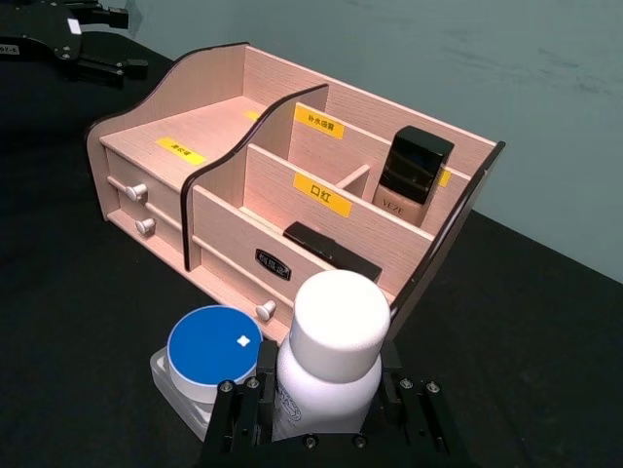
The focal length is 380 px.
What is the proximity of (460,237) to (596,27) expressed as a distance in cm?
23.0

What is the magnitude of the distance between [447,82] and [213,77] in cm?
26.8

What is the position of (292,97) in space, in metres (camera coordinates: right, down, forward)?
(-0.014, -0.114, 0.320)

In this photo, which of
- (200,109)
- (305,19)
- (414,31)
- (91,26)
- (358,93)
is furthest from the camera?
(91,26)

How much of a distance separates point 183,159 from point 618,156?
42.0cm

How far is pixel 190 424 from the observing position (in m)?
0.222

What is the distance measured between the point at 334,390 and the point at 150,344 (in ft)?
0.598

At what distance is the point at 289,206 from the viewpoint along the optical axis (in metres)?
0.301

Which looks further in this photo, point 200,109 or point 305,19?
point 305,19

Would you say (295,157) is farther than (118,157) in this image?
Yes

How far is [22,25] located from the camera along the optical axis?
0.325 m

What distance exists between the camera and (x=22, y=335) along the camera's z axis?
258mm

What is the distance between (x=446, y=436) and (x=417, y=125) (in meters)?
0.266

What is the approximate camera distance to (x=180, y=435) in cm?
22.7

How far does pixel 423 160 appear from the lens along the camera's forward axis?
0.254 metres

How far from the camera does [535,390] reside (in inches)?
11.41

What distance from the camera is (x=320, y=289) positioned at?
0.135 m

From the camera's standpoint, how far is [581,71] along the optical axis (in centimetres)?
37.1

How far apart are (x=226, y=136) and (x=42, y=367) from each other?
0.739 ft

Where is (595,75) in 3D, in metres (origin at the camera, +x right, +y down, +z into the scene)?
(0.276, -0.153, 0.367)

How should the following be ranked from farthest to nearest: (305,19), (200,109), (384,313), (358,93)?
1. (305,19)
2. (200,109)
3. (358,93)
4. (384,313)

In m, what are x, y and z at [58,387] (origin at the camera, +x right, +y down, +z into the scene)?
(-0.156, 0.095, 0.236)

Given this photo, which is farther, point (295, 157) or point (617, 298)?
point (617, 298)
